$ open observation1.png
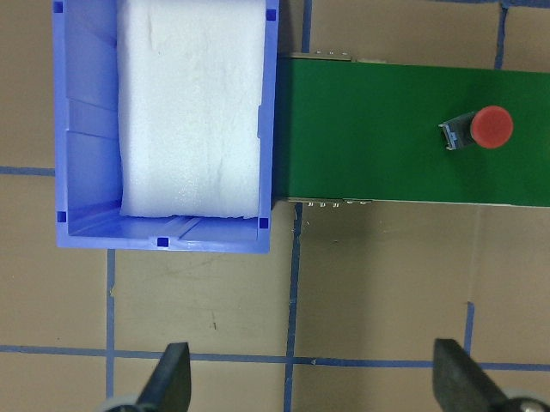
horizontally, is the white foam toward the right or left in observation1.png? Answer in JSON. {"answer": "left"}
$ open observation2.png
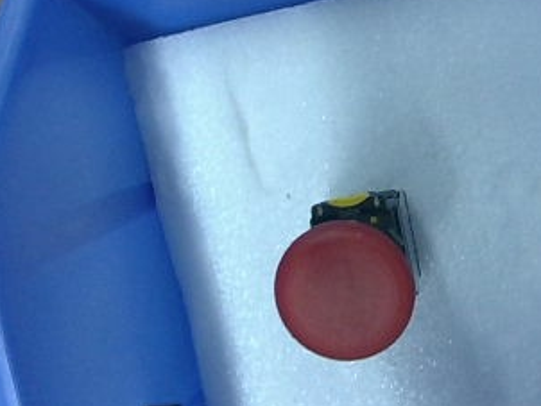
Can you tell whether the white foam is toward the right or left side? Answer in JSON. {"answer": "right"}
